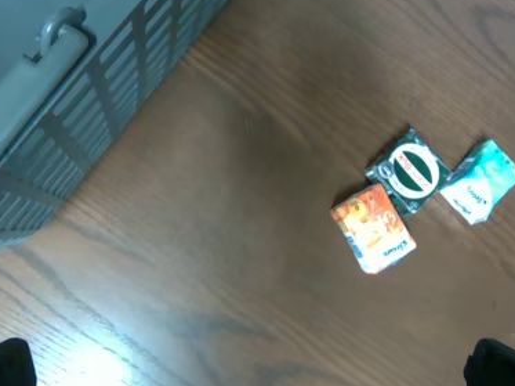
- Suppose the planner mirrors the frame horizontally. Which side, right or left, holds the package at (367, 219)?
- Left
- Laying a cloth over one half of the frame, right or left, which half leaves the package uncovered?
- Left
